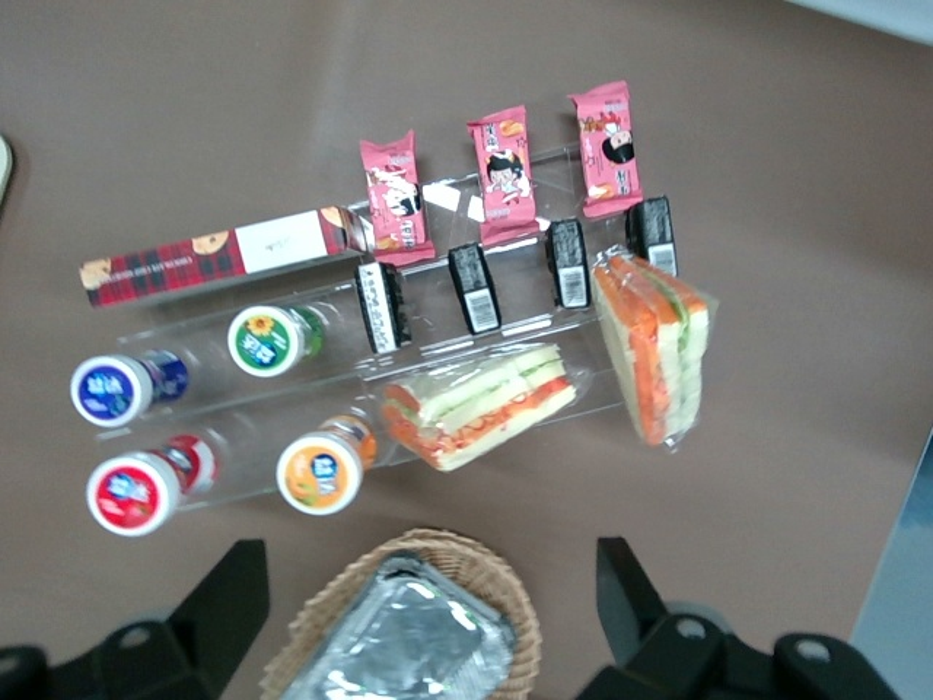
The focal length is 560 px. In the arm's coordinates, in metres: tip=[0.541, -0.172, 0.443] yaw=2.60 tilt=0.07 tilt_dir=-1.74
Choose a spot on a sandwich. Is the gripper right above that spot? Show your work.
Sandwich: pixel (458, 411)
Where the gripper would land: (468, 410)
Gap right in the image ≈ -0.006 m
Gap up in the image ≈ 0.000 m
Image right, in the arm's axes = (cos(yaw), sin(yaw)) = (cos(2.60), sin(2.60)) = (-0.857, 0.516)
Image up, in the arm's axes = (-sin(yaw), cos(yaw)) = (-0.516, -0.857)
Move = gap right × image right + gap up × image up = -0.006 × (-0.857, 0.516) + 0.000 × (-0.516, -0.857) = (0.005, -0.003) m
New position = tip + move = (0.541, -0.172) + (0.005, -0.003) = (0.546, -0.175) m
Length of the move = √(0.005² + (-0.003)²) = 0.006 m
Lined up (within 0.02 m)? 0.006 < 0.02, so yes
